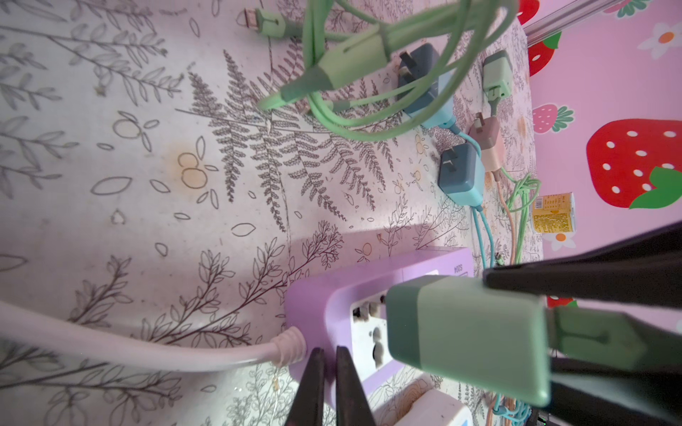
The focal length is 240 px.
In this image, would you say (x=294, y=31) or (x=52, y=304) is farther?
(x=294, y=31)

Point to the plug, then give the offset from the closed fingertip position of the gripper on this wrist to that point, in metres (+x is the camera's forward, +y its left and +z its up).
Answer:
(464, 332), offset (-0.023, -0.041, 0.021)

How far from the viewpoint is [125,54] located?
8.2 centimetres

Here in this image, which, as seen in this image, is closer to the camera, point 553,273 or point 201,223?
point 553,273

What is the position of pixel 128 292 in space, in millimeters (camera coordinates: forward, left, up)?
(80, 68, -21)

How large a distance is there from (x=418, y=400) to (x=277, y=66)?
0.771 feet

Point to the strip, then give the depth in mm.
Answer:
[317,306], 99 mm

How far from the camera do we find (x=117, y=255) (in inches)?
3.09

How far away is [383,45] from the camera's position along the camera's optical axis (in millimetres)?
75

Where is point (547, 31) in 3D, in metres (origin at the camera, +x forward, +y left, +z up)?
(0.583, -0.529, 0.439)

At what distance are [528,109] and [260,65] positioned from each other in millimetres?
682

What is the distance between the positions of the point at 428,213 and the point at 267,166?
0.518 feet

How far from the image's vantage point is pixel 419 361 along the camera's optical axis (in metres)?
0.080

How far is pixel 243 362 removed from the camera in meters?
0.095

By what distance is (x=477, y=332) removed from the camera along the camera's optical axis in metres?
0.069

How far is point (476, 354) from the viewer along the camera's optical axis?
69 millimetres

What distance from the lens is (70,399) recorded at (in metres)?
0.070
